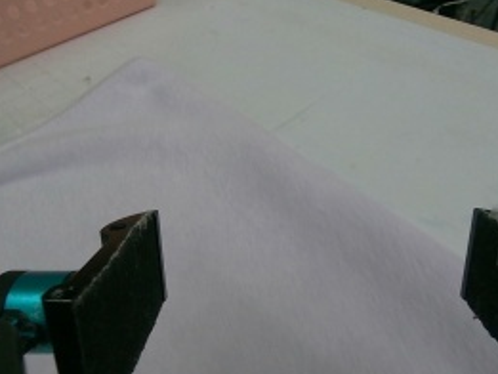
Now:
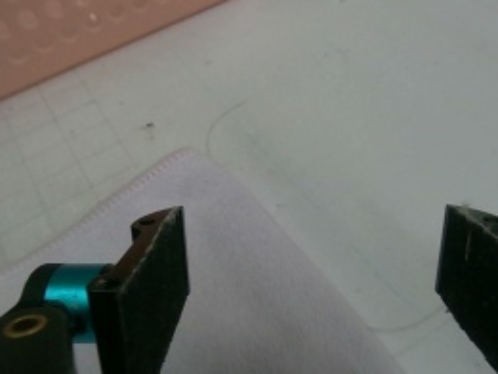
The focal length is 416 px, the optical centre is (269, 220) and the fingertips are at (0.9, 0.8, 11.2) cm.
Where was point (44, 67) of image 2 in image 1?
[15, 52]
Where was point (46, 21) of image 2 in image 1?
[25, 14]
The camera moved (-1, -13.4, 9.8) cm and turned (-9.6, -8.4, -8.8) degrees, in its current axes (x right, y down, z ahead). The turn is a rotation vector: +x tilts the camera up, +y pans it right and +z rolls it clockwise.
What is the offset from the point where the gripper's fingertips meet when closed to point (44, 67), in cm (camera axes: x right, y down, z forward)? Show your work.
Same point in image 1: (15, 52)
Lens distortion: small
Corrected for the turn = (15, 52) rotated by (9.6, 8.4, 8.8) degrees = (107, -54)
Disparity in y = -54 − 67 = -121 px
Pixels from centre = -54 − 220 = -274 px
Depth = (focal length × move down − pixels from centre × move ahead) ÷ disparity = (416 × (-13.4) − (-274) × 9.8) ÷ (-121) = (-5574.4 − (-2685.2)) ÷ (-121) = -2889.2 ÷ (-121) = 23.9 cm
Right of the camera = (x − centre x) × depth ÷ focal length = (44 − 269) × 23.9 ÷ 416 = -12.9 cm
Down from the camera = (y − centre y) × depth ÷ focal length = (67 − 220) × 23.9 ÷ 416 = -8.8 cm
Offset = (right, down, depth) − fingertips = (-12.9, -8.8, 23.9) − (0.9, 0.8, 11.2) = (-13.8, -9.6, 12.7) cm
Between the fingers? no
